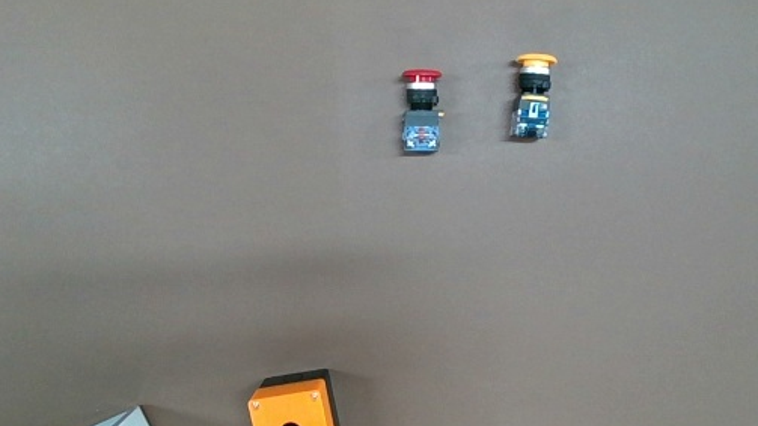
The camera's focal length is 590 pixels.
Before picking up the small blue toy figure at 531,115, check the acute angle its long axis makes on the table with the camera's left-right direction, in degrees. 86°
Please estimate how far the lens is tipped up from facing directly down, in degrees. 5°
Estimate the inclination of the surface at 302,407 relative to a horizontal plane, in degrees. 1°
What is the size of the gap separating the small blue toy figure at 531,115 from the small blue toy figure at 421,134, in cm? 6.7 cm
